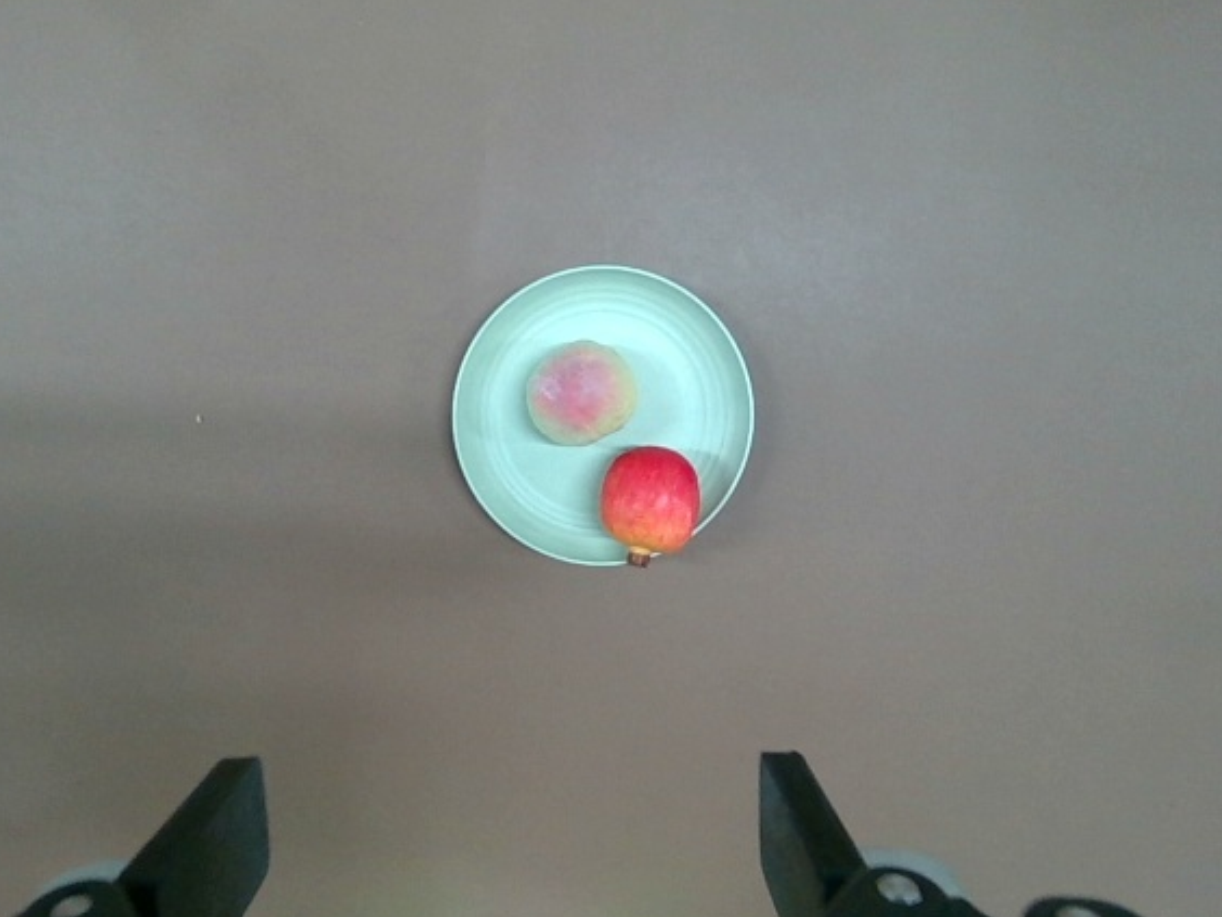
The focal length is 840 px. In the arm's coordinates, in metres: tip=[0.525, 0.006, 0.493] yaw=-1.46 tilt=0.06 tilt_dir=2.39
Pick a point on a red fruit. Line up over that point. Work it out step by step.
Red fruit: pixel (653, 482)
Spot straight below the gripper: (577, 441)
Gap right in the picture ≈ 0.054 m
Gap up in the picture ≈ -0.020 m
Picture right, in the arm's axes = (cos(yaw), sin(yaw)) = (cos(-1.46), sin(-1.46)) = (0.111, -0.994)
Picture up, in the arm's axes = (-sin(yaw), cos(yaw)) = (0.994, 0.111)
Move = gap right * picture right + gap up * picture up = 0.054 * (0.111, -0.994) + (-0.020) * (0.994, 0.111) = (-0.014, -0.056) m
Goal = tip + move = (0.525, 0.006) + (-0.014, -0.056) = (0.511, -0.050) m
Length of the move = sqrt((-0.014)^2 + (-0.056)^2) = 0.058 m
Lined up already (within 0.02 m)? 0.058 >= 0.02, so no
